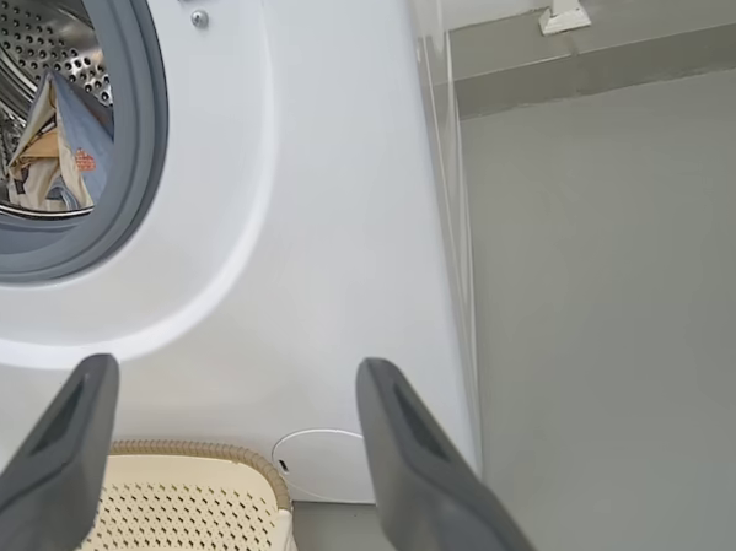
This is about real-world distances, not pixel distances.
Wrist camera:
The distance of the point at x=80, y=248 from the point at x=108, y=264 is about 2.1 cm.
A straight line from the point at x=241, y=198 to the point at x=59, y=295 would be 17.1 cm long.
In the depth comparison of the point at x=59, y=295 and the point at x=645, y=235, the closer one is the point at x=59, y=295.
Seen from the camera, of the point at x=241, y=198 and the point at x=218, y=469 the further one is the point at x=218, y=469.
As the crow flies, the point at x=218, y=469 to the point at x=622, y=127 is 69.7 cm.
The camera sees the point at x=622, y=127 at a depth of 87.0 cm.
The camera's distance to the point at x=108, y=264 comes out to 37.3 cm.
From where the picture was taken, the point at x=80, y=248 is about 36.2 cm away.
